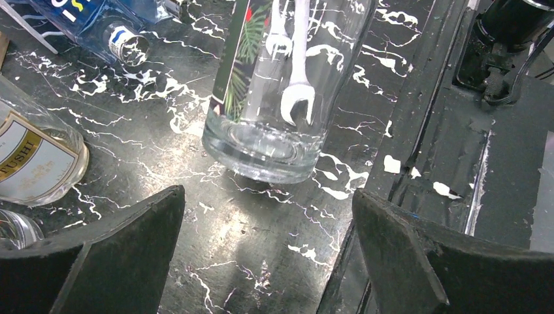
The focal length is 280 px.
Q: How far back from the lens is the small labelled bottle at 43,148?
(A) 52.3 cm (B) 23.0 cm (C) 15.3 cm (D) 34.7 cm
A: B
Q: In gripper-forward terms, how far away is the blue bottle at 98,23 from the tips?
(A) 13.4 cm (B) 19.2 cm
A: B
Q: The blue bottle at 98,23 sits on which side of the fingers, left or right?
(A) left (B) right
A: A
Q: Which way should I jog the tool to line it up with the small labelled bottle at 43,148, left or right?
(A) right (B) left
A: B
